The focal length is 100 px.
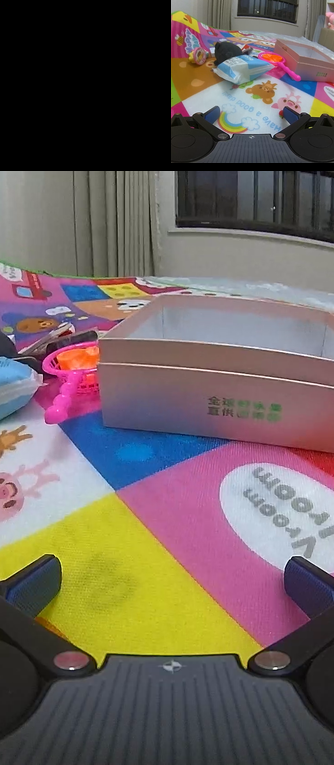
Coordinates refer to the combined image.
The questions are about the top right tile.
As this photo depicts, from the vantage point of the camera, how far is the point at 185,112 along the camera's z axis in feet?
0.416

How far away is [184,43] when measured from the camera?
0.294m

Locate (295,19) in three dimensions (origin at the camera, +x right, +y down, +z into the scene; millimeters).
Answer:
(1047, -1503, 1822)

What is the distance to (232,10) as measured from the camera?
161.0 centimetres

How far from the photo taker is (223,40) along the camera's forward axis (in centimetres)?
52.8

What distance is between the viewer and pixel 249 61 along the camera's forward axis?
20.4cm

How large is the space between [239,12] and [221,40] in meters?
1.733

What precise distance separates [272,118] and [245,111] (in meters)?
0.042

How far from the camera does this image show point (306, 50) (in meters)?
0.382

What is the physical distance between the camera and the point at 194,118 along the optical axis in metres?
0.076

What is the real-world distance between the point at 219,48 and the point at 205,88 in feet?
0.381

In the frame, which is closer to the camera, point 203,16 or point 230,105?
point 230,105

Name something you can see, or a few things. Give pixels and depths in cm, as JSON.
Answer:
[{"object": "play mat", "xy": [201, 81], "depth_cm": 20.4}, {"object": "black plush", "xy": [226, 52], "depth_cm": 22.9}, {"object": "blue-and-white packet", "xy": [243, 68], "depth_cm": 19.5}, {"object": "open pink box", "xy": [316, 70], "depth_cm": 22.2}]

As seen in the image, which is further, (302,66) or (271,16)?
(271,16)

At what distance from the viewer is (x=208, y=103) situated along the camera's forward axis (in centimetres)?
15.1

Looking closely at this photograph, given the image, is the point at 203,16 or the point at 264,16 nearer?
the point at 203,16

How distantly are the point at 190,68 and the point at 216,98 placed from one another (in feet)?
0.517

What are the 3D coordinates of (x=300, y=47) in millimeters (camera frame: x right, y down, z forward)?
(211, -152, 374)
